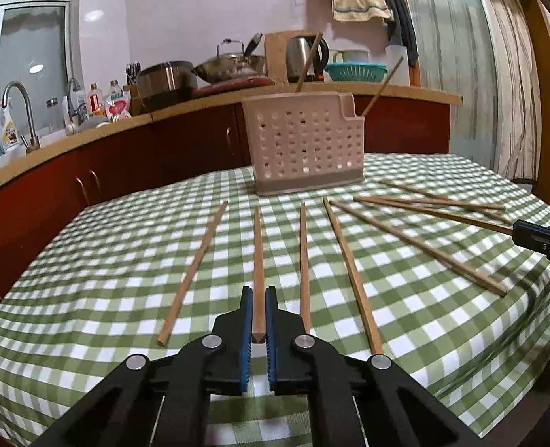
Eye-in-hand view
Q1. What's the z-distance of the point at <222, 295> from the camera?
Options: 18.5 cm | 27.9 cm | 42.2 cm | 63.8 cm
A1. 18.5 cm

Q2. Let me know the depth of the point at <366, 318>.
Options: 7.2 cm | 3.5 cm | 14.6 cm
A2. 14.6 cm

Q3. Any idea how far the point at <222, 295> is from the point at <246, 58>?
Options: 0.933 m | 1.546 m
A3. 0.933 m

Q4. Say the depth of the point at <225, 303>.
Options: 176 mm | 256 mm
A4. 176 mm

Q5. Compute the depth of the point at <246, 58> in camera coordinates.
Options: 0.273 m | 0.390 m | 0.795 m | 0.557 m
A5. 0.795 m

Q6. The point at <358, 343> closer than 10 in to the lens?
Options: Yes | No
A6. Yes

